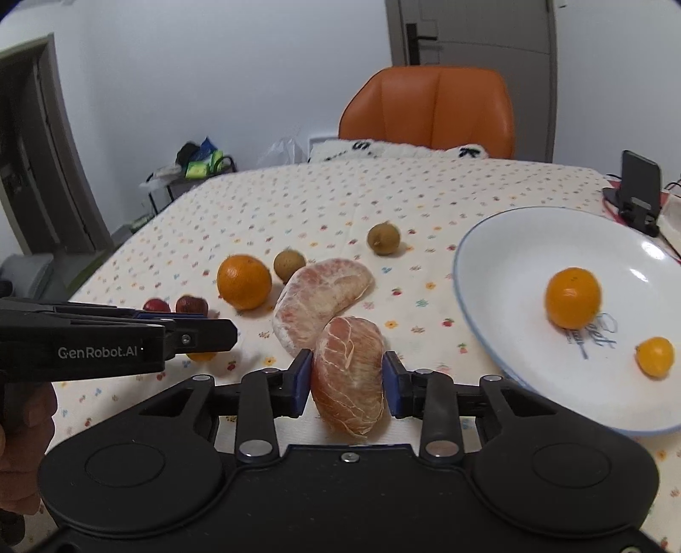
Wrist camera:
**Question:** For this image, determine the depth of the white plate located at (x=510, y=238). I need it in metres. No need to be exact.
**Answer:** 0.22 m

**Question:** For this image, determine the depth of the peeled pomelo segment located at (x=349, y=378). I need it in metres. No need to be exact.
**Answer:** 0.12 m

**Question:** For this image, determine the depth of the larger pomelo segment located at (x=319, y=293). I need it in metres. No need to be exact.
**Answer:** 0.21 m

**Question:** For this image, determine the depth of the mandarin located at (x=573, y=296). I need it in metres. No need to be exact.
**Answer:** 0.15 m

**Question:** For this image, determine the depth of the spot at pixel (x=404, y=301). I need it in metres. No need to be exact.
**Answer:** 0.22 m

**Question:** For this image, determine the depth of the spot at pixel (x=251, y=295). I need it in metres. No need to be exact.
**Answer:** 0.22 m

